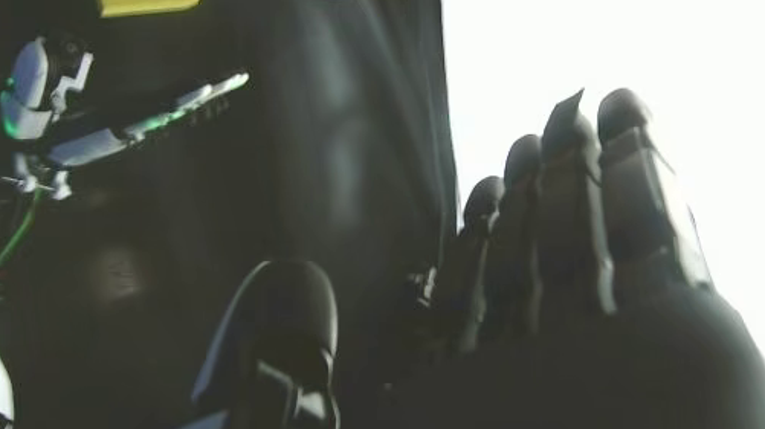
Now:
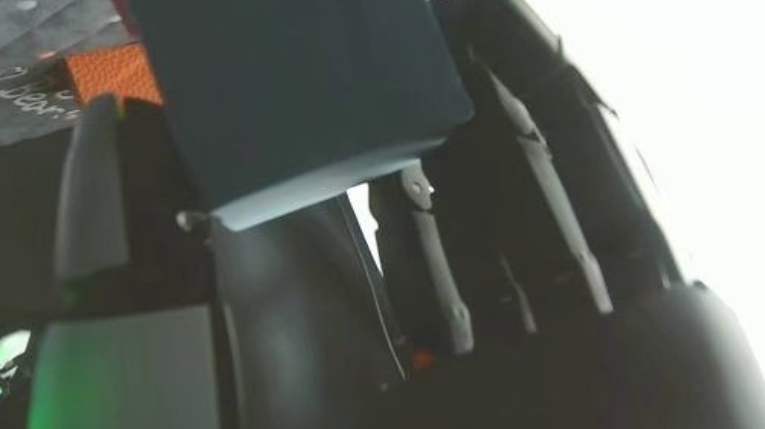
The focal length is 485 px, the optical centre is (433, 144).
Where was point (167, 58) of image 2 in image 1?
moved
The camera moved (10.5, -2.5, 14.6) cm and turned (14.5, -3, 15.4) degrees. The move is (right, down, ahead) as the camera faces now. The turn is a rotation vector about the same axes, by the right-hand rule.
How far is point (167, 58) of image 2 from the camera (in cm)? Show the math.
In image 1: it moved, so can't triangulate
Depth ≈ 9.4 cm
